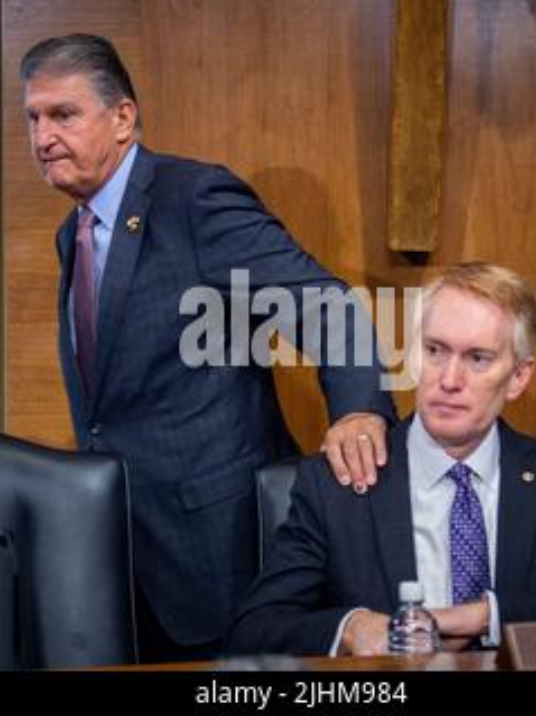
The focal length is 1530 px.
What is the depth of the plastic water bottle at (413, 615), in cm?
194.4
